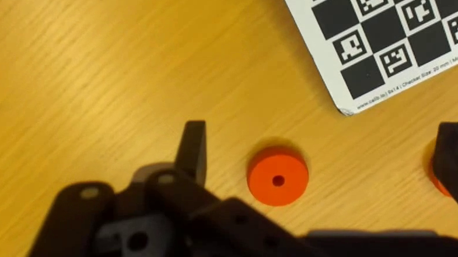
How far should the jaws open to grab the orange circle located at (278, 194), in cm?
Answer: Approximately 3.7 cm.
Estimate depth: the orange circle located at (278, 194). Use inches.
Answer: 10.0 in.
